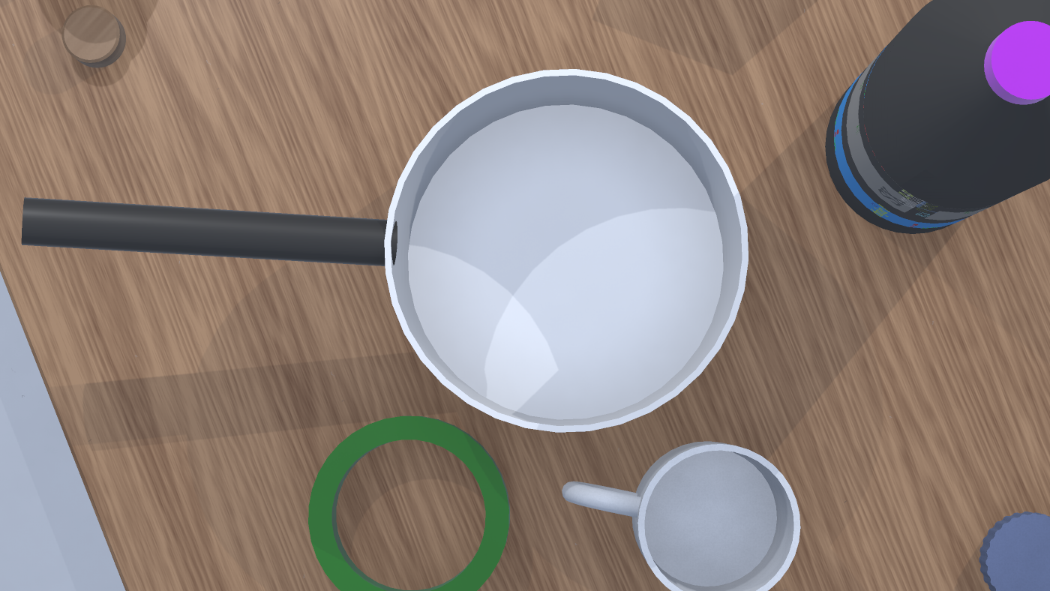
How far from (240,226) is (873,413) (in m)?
0.335

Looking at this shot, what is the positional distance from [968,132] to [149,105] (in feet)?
1.498

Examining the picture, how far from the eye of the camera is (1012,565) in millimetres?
1213

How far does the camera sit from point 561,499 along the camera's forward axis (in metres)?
1.237

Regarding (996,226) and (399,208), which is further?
(996,226)

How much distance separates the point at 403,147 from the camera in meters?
1.246

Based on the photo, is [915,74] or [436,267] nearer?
[915,74]

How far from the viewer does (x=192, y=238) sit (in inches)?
44.66

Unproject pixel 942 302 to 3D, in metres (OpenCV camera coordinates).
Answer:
(0.210, 0.004, 1.239)

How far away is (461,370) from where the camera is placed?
1237 mm

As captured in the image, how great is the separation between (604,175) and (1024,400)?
24.0 cm

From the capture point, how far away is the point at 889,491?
1.235 metres

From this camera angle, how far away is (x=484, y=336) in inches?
48.71

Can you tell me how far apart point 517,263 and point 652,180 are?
0.080 meters

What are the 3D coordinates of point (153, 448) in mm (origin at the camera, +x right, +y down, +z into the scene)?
(-187, 77, 1241)

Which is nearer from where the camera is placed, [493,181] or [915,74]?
[915,74]

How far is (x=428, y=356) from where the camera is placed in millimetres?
1162

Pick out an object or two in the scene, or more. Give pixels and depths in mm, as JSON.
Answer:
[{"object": "bottle", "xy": [946, 116], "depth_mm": 982}, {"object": "cylinder", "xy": [94, 36], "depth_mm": 1230}]
